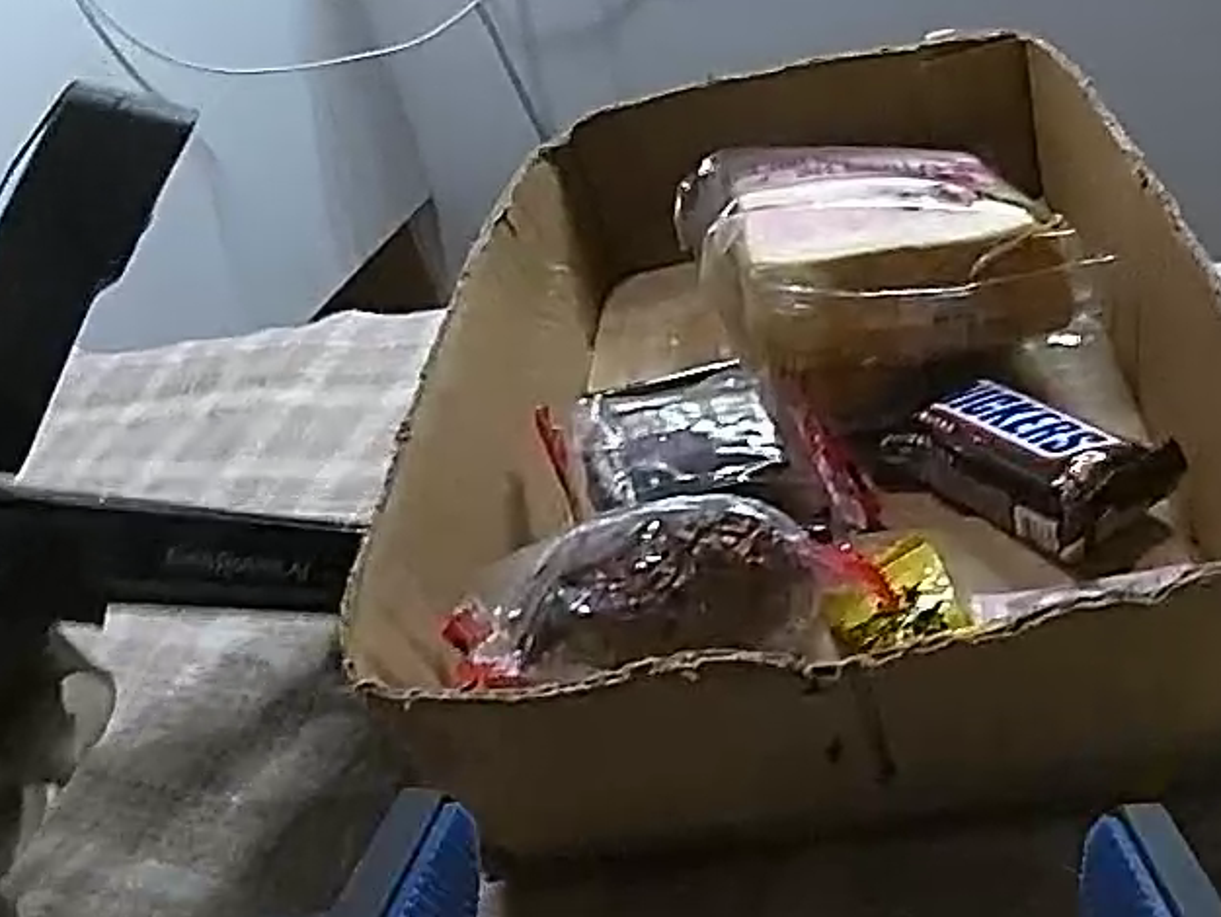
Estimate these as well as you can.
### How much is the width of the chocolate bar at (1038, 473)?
Approximately 2.9 cm.

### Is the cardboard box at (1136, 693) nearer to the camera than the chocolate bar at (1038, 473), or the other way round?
The cardboard box is nearer the lens.

